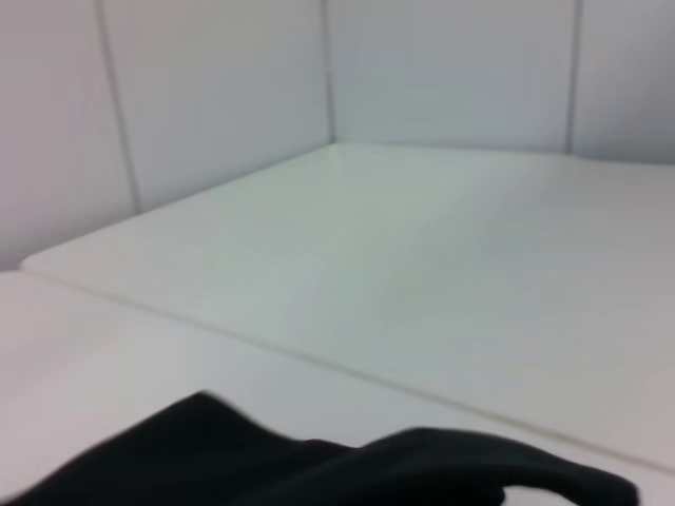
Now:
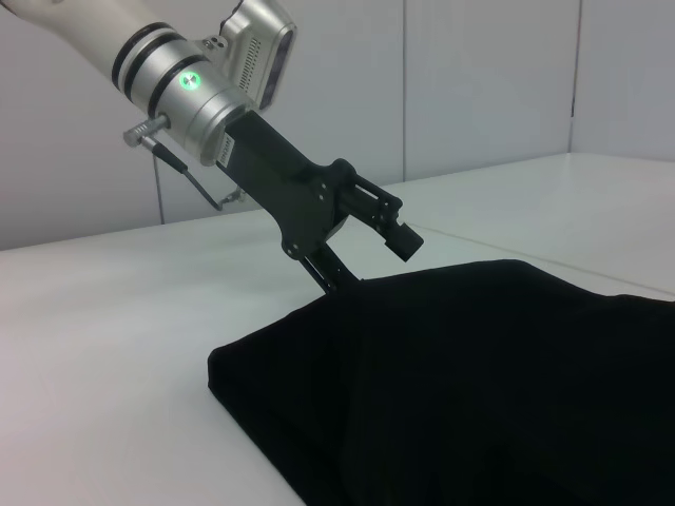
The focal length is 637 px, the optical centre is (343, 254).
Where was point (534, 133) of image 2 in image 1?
[290, 130]
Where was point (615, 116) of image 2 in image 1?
[373, 104]
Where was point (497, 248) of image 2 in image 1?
[238, 338]
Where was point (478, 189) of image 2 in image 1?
[228, 218]
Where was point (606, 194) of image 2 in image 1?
[372, 209]
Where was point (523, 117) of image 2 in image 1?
[275, 114]
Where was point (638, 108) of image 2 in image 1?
[394, 93]
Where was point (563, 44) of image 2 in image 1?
[306, 26]
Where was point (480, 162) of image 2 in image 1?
[234, 174]
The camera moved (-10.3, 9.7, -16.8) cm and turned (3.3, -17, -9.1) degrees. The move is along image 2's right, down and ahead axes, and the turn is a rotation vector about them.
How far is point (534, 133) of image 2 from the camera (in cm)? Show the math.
Same point in image 1: (290, 130)
Lens distortion: small
With the camera's turn undone = (290, 130) rotated by (-3.3, 17, 9.1) degrees = (498, 174)
Disparity in y = 174 - 133 = 41 px
Pixels from centre = 174 - 254 = -80 px
Depth = (focal length * move down - pixels from centre * move ahead) / disparity = (637 * 9.7 - (-80) * (-16.8)) / 41 = (6178.9 - 1344) / 41 = 4834.9 / 41 = 117.9 cm
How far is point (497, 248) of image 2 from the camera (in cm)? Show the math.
Same point in image 1: (238, 338)
Lens distortion: small
With the camera's turn undone = (238, 338) rotated by (-3.3, 17, 9.1) degrees = (413, 372)
Disparity in y = 372 - 248 = 124 px
Pixels from centre = 372 - 254 = 118 px
Depth = (focal length * move down - pixels from centre * move ahead) / disparity = (637 * 9.7 - 118 * (-16.8)) / 124 = (6178.9 - (-1982.4)) / 124 = 8161.3 / 124 = 65.8 cm
